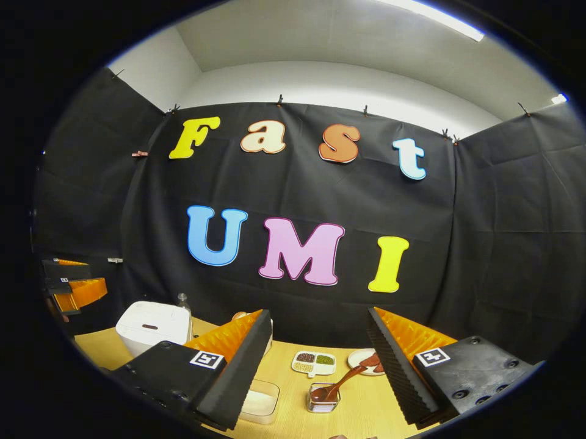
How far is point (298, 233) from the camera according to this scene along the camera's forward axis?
33.78 inches

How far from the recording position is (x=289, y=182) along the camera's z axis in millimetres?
896

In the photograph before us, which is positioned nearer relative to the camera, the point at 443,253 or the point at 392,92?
the point at 443,253

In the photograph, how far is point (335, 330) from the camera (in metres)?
0.773

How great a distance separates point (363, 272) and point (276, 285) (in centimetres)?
39.4

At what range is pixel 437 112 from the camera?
105.5 centimetres

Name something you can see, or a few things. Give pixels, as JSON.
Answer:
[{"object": "small glass cup", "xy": [323, 397]}, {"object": "wooden spoon", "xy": [342, 381]}]

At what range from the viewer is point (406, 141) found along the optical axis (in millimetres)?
910

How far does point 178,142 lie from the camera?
35.61 inches

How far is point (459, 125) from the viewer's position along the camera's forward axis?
1021 millimetres

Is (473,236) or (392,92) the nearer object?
(473,236)

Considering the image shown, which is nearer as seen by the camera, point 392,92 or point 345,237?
point 345,237

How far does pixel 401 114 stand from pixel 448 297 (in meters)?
1.382

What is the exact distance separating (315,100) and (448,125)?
107.6 cm

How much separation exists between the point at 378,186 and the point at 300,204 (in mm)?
388

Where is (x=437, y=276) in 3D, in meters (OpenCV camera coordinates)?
(0.720, 0.328, 0.752)

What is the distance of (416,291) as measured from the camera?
755 mm

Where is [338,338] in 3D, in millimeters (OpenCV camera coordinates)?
(199, 647, 764)
